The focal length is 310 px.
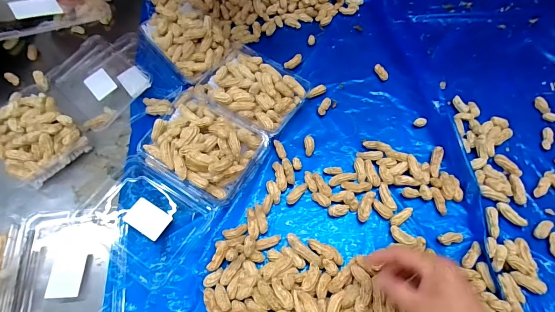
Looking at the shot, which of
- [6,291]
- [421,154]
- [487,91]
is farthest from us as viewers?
[487,91]

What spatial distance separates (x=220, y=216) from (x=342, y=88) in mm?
324

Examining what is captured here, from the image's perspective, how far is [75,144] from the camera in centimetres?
49.4

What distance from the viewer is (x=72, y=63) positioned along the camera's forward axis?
0.574 m

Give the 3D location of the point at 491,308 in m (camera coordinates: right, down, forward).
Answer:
(0.268, 0.192, 0.393)

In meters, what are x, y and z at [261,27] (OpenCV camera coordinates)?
(-0.033, -0.267, 0.653)

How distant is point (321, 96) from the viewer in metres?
0.579

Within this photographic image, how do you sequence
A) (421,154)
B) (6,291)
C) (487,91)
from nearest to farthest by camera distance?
(6,291), (421,154), (487,91)

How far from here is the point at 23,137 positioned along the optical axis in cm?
48.2

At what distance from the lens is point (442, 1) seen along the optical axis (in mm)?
706

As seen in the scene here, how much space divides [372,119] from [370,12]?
0.912 ft

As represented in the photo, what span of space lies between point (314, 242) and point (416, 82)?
0.351 metres

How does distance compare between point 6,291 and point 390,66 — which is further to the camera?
point 390,66

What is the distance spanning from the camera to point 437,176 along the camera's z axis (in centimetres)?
49.3

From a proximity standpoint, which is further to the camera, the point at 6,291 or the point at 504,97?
the point at 504,97

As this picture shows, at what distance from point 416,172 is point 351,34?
0.337m

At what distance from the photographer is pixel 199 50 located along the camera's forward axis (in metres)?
0.578

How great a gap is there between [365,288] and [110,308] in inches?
12.77

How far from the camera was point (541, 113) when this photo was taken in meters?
0.551

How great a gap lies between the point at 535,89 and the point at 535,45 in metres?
0.122

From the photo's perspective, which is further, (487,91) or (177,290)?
(487,91)

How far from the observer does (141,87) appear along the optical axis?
1.796 ft

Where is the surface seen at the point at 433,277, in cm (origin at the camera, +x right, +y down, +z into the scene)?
(14.8, 11.5, 29.8)
